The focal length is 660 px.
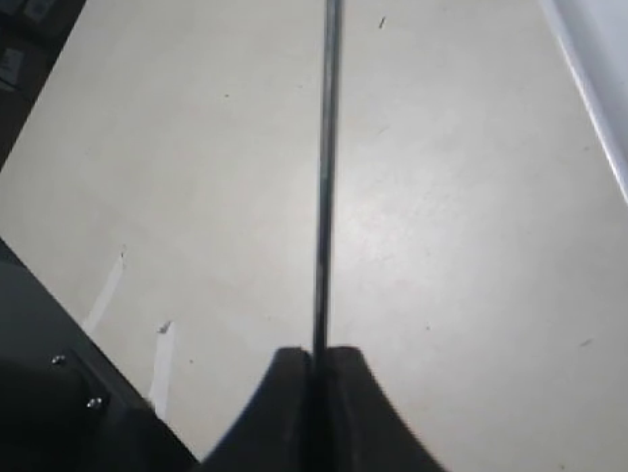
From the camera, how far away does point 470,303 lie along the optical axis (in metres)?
0.316

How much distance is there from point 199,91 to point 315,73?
14.2cm

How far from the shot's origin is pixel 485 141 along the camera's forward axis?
340 mm

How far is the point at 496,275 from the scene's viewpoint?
1.020 ft

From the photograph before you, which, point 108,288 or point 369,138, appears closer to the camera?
point 369,138

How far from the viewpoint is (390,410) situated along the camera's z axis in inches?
3.71

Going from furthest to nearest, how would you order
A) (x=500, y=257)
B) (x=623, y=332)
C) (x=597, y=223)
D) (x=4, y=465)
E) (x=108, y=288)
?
1. (x=108, y=288)
2. (x=4, y=465)
3. (x=500, y=257)
4. (x=597, y=223)
5. (x=623, y=332)

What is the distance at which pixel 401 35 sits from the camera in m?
0.410

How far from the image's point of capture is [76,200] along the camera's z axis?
65.3cm

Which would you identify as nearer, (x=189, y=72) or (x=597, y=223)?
(x=597, y=223)

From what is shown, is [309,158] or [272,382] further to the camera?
[309,158]

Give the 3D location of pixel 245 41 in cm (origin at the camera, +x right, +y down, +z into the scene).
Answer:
(-5.5, -15.7, 53.4)

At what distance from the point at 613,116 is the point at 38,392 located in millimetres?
380

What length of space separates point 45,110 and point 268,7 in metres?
0.390

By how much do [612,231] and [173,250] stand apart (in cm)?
32.2

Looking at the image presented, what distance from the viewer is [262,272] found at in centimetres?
42.6

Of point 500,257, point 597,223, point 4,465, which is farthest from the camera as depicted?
point 4,465

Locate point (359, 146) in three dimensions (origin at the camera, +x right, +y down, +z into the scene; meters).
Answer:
(0.028, -0.054, 0.402)

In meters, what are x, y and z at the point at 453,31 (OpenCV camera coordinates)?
(0.080, -0.118, 0.381)

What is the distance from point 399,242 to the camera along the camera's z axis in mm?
357

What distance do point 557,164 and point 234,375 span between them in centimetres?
22.6

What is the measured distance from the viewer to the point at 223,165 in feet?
1.626

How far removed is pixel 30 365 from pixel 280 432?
1.386ft
